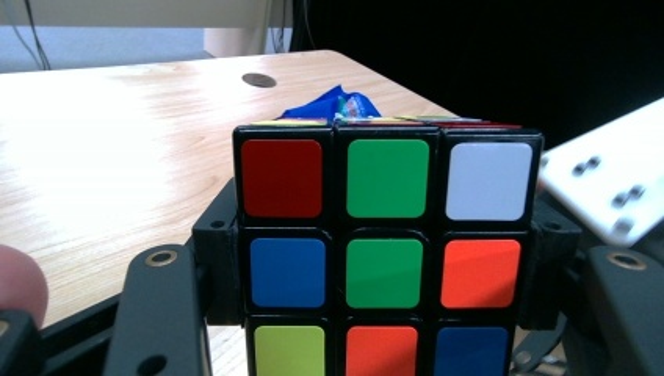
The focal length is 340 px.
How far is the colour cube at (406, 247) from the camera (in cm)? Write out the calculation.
Physical span ≈ 6.2 cm
Edges: (238, 247), (526, 247)
Span in pixels = 526 − 238 = 288 px
Depth = focal length × physical span ÷ span in pixels = 340 × 6.2 ÷ 288 = 7.3 cm
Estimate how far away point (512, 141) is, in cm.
6.8
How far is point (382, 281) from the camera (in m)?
0.074
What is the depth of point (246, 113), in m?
0.402
